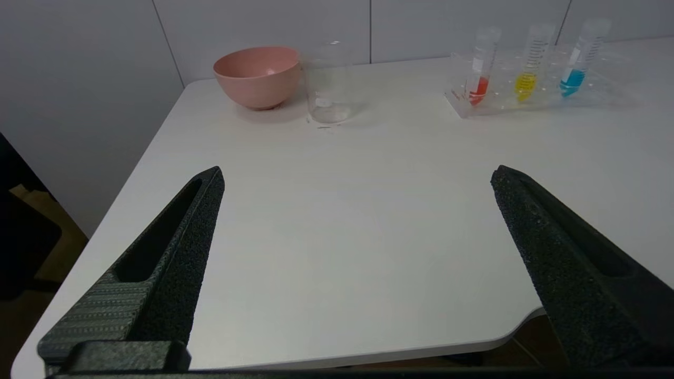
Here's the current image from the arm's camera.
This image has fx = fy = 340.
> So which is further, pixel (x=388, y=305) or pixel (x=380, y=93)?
Pixel (x=380, y=93)
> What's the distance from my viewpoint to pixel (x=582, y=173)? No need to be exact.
41 centimetres
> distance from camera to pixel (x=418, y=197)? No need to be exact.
40 centimetres
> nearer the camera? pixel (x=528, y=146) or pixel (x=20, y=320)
Pixel (x=528, y=146)
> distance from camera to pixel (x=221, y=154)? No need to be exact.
49 centimetres
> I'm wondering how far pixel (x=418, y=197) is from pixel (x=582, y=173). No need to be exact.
20 centimetres
